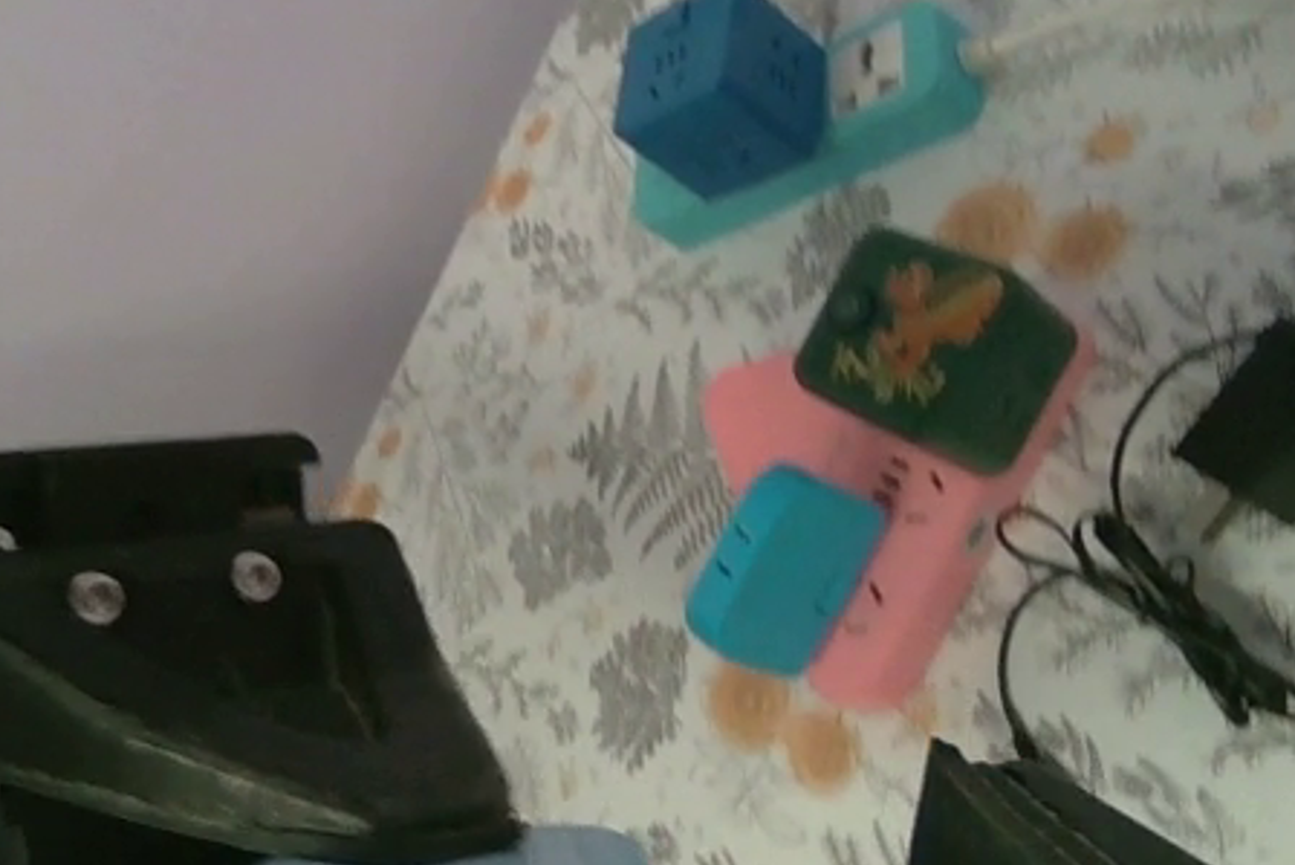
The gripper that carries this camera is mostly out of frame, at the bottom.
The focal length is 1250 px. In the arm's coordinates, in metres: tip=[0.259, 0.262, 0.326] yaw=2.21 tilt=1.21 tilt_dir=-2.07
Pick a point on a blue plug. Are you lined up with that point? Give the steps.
Blue plug: pixel (773, 588)
Spot straight below the gripper: (519, 843)
Offset right in the picture ≈ -0.138 m (as if seen from straight overhead; perspective puts the point's pixel right of the landing spot)
Offset up in the picture ≈ 0.138 m
Picture right, in the arm's axes = (cos(yaw), sin(yaw)) = (cos(2.21), sin(2.21)) = (-0.597, 0.803)
Picture up, in the arm's axes = (-sin(yaw), cos(yaw)) = (-0.803, -0.597)
Move = offset right × picture right + offset up × picture up = -0.138 × (-0.597, 0.803) + 0.138 × (-0.803, -0.597) = (-0.028, -0.193) m
Target = tip + move = (0.259, 0.262) + (-0.028, -0.193) = (0.231, 0.069) m
Distance to move = √((-0.028)² + (-0.193)²) = 0.195 m
Lined up (within 0.02 m)? 0.195 ≥ 0.02, so no
